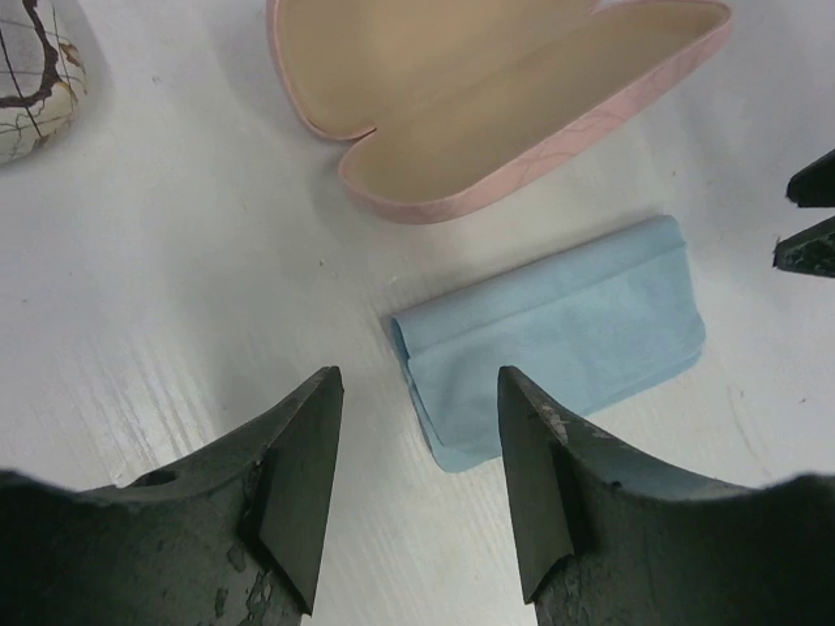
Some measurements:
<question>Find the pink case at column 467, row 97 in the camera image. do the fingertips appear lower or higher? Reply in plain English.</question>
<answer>In the camera image, the fingertips appear lower than the pink case at column 467, row 97.</answer>
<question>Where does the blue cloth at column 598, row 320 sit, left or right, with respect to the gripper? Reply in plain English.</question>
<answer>For alignment with the blue cloth, the direction of travel is right.</answer>
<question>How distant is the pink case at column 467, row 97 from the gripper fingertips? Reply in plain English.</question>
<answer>Measured from the fingertips, the pink case is 11.4 cm away.</answer>
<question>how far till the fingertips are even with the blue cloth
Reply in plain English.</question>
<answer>Along where the gripper points, the separation between its tips and the blue cloth is 5.2 cm.</answer>
